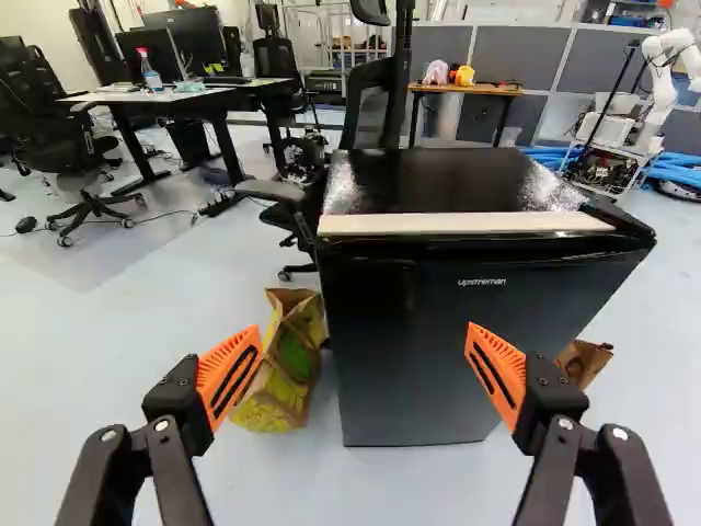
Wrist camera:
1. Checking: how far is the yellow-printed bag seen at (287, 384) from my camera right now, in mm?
About 865 mm.
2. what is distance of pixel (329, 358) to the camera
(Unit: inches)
About 42.9 in.
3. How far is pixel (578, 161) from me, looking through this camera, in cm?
About 219.5 cm.
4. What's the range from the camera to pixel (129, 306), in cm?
About 132.8 cm.
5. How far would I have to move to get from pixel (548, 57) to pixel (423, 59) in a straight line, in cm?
About 111.5 cm.
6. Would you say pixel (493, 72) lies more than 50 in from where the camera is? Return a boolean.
True
